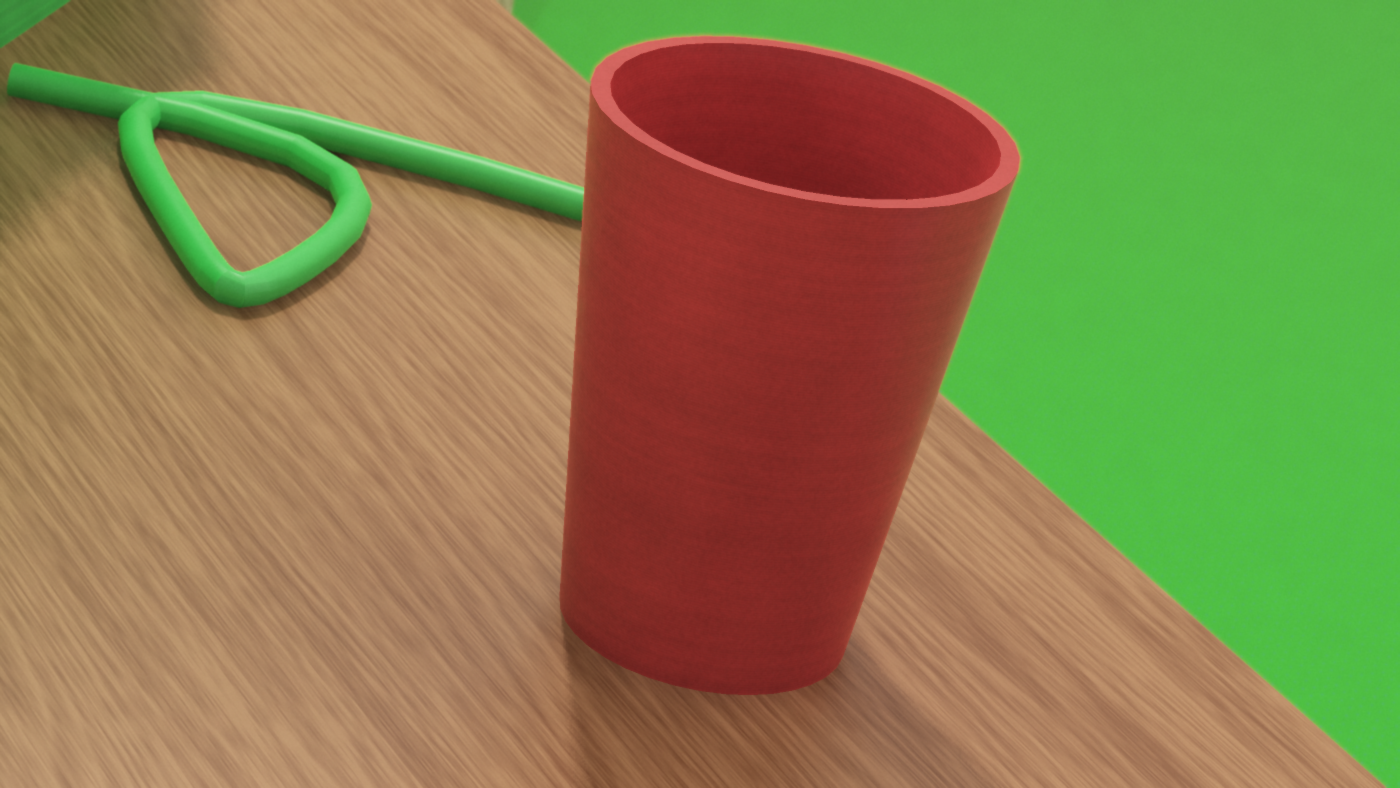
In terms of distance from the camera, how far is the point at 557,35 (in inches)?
125.51

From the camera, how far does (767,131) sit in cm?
66.6

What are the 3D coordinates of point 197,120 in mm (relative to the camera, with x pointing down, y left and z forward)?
(-53, 97, 812)

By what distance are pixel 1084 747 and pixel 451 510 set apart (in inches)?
4.44

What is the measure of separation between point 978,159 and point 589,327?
6.6 centimetres

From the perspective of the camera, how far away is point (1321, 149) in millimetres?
3269

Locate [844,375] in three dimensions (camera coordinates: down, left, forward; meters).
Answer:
(-0.003, -0.021, 0.622)

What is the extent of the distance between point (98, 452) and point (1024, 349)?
213.8 cm

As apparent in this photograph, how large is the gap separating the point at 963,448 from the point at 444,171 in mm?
129

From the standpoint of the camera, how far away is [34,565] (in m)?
0.647

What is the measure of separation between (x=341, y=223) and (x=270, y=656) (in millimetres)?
157

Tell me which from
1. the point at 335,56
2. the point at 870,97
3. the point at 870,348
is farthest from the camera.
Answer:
the point at 335,56

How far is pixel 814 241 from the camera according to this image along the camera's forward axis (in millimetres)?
608

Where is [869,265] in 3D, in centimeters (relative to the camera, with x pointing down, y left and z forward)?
(-1.9, -2.5, 61.2)

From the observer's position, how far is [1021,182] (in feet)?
10.116

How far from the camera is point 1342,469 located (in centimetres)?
271.5

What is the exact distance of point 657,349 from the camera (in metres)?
0.624

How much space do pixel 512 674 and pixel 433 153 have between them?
196mm

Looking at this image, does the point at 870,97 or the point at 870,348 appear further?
the point at 870,97

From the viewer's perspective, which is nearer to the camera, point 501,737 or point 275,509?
point 501,737

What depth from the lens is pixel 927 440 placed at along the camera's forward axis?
750 millimetres

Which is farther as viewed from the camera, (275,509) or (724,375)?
(275,509)

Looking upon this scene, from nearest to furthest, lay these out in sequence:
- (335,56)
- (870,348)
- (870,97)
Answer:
(870,348)
(870,97)
(335,56)
